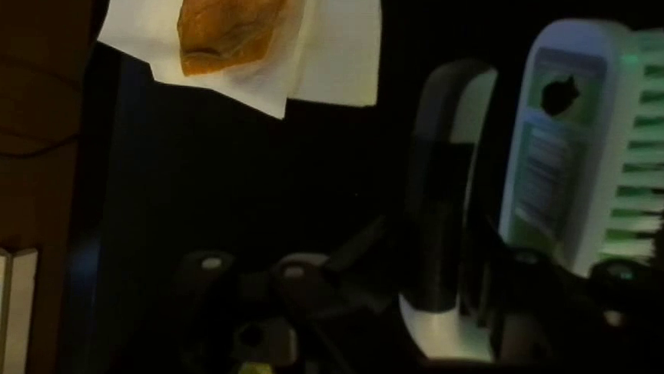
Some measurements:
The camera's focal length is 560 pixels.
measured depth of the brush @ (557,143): 155 millimeters
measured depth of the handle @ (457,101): 140 millimeters
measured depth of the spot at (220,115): 361 millimeters
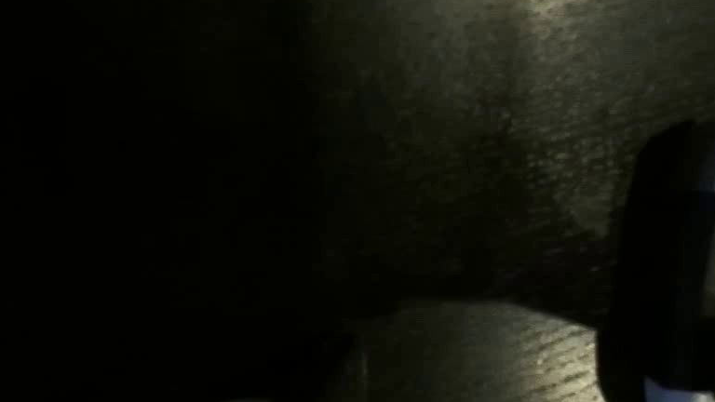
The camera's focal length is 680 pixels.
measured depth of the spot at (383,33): 145 millimeters
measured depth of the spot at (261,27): 140 millimeters
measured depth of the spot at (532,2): 152 millimeters
